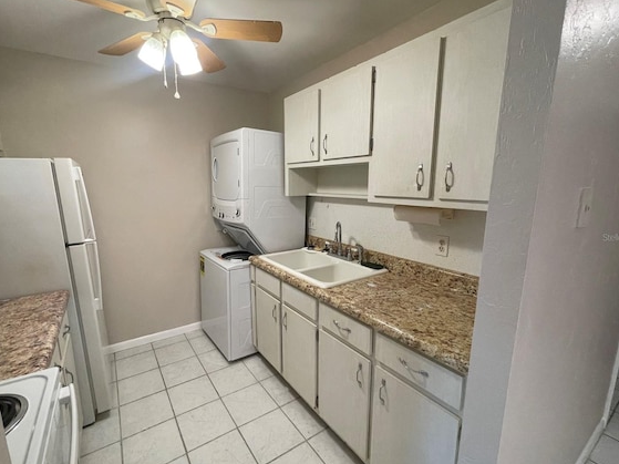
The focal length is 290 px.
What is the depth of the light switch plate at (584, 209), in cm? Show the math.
Edges: (587, 186), (581, 227)
Physical size ≈ 12.5 cm
Size in pixels = sqrt((587 - 581)^2 + (227 - 186)^2) = 41 px
Depth = focal length * physical size / size in pixels = 290 * 12.5 / 41 = 88.4 cm
